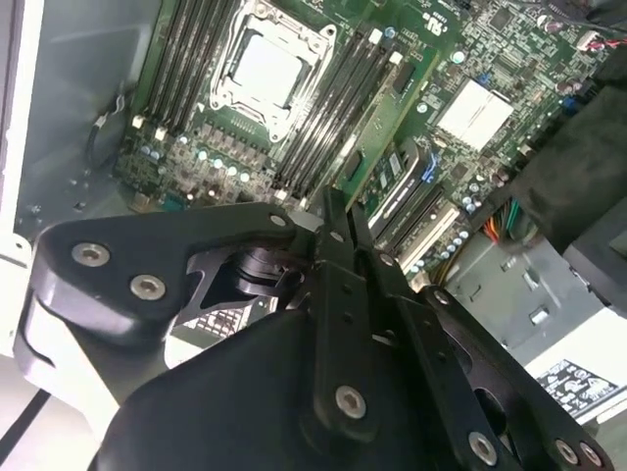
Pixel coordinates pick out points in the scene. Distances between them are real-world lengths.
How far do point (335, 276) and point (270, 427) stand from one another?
4.3cm

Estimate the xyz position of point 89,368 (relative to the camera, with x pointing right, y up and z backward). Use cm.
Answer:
(-3.9, -2.4, -6.7)

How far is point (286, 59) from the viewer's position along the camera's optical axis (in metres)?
0.29

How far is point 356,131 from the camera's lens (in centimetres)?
32.7

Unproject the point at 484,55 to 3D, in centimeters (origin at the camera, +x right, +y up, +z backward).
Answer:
(13.0, 13.3, -29.0)

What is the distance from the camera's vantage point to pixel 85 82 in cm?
25.0

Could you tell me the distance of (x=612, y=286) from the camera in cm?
21.8

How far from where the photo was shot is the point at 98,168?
1.041 feet

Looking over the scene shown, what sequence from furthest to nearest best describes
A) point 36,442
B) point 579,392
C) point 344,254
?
point 36,442
point 579,392
point 344,254

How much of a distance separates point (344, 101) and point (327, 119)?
0.02 meters

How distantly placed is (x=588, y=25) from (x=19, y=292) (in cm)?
42.8

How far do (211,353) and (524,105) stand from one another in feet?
1.07

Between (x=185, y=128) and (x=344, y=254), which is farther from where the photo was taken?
(x=185, y=128)

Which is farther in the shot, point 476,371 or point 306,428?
point 476,371

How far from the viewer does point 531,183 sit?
29.3 cm

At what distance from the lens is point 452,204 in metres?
0.35

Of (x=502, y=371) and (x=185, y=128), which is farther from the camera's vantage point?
(x=185, y=128)

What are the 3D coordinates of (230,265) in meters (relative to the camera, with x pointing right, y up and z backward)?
(-0.024, -0.010, -0.113)

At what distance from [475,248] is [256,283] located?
300mm

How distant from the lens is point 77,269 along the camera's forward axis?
0.07m

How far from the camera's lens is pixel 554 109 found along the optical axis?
1.006 ft

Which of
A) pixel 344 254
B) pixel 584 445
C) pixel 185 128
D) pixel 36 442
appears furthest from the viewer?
pixel 36 442

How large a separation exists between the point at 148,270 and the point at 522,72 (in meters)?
0.32
